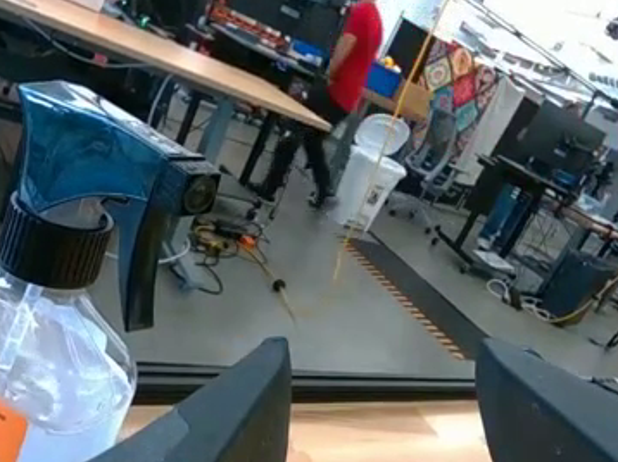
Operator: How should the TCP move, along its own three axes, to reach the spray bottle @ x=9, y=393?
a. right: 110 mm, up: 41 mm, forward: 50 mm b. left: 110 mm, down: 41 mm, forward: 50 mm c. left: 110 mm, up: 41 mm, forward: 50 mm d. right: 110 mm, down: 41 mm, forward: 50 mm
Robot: b
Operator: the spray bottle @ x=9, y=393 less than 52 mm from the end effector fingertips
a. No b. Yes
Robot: a
